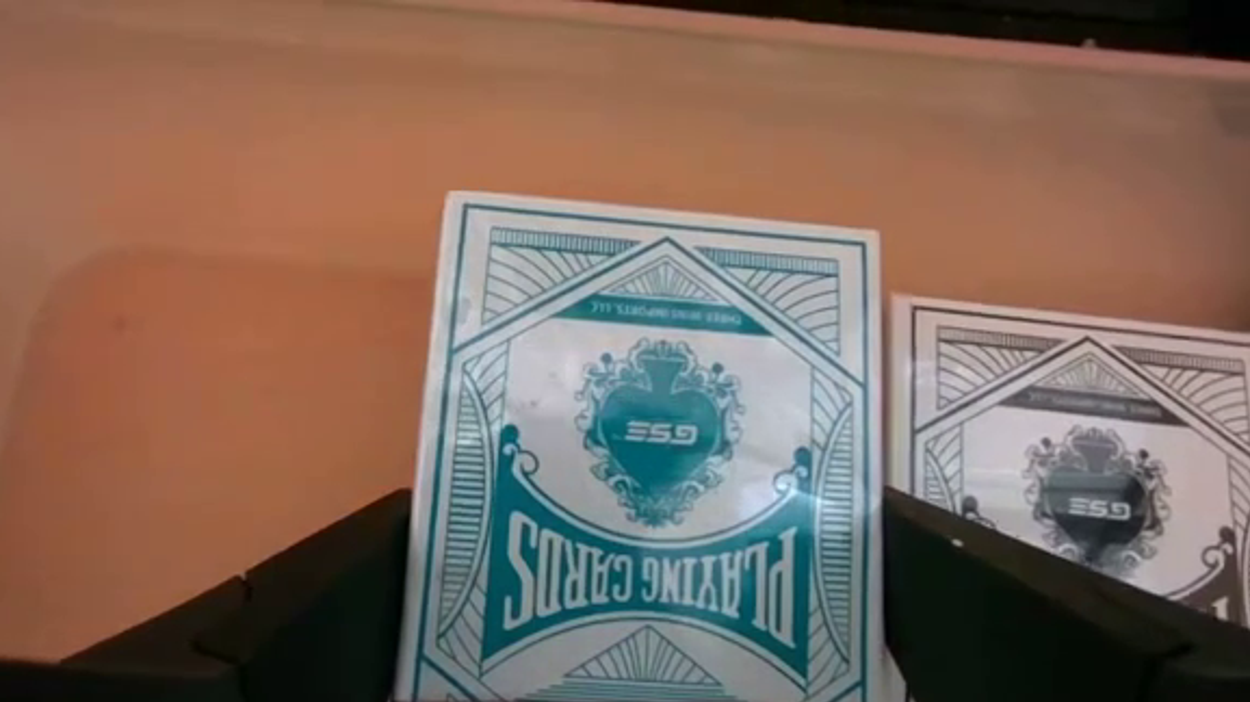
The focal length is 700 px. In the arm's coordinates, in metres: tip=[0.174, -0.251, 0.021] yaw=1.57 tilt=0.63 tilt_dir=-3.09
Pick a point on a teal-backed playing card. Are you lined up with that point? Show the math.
Teal-backed playing card: at (663, 488)
Where the gripper would land if lowered vertically: (636, 514)
Offset right in the picture: about 0.003 m
Offset up in the picture: about 0.001 m
Picture right, in the arm's axes = (cos(yaw), sin(yaw)) = (cos(1.57), sin(1.57)) = (0.001, 1.000)
Picture up, in the arm's axes = (-sin(yaw), cos(yaw)) = (-1.000, 0.001)
Move = offset right * picture right + offset up * picture up = 0.003 * (0.001, 1.000) + 0.001 * (-1.000, 0.001) = (-0.001, 0.003) m
Goal = tip + move = (0.174, -0.251) + (-0.001, 0.003) = (0.173, -0.248) m
Distance to move = sqrt((-0.001)^2 + 0.003^2) = 0.003 m
Lined up (within 0.02 m)? 0.003 < 0.02, so yes
